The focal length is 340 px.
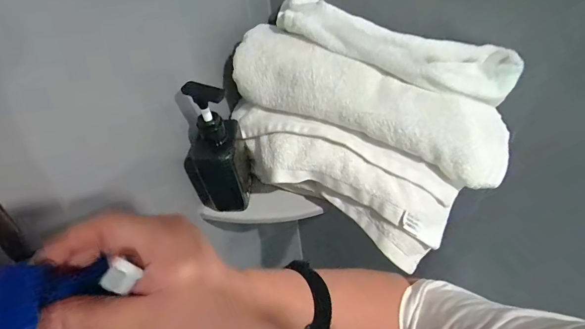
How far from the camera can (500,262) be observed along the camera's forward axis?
481 millimetres

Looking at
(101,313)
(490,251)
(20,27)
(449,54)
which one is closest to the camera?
(101,313)

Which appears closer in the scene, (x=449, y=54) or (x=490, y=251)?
(x=449, y=54)

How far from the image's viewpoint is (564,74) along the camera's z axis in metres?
0.310

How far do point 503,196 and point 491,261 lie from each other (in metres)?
0.130

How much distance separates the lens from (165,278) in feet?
0.657

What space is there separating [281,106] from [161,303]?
0.267 m

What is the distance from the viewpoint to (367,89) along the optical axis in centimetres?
38.6

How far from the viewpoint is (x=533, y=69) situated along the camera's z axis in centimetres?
38.3

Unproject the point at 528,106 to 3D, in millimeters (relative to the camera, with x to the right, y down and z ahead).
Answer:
(320, -78, 458)

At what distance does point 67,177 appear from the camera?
12.99 inches

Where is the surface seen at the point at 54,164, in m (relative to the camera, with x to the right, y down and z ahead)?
(-0.230, 0.000, 0.326)

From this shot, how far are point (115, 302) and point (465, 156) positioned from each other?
0.357 meters

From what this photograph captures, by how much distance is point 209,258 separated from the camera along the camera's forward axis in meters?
0.217

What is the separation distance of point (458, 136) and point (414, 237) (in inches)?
4.84

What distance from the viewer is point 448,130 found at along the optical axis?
1.234ft

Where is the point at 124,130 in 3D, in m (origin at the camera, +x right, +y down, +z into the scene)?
(-0.178, -0.037, 0.358)

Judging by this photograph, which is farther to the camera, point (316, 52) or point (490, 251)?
point (490, 251)

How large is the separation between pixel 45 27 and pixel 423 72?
39.4 centimetres

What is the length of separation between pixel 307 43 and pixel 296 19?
30 mm

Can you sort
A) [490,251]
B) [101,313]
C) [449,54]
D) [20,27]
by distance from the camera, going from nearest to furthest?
[101,313] < [20,27] < [449,54] < [490,251]

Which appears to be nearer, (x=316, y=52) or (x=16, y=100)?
(x=16, y=100)

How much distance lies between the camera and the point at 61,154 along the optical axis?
33.0 cm
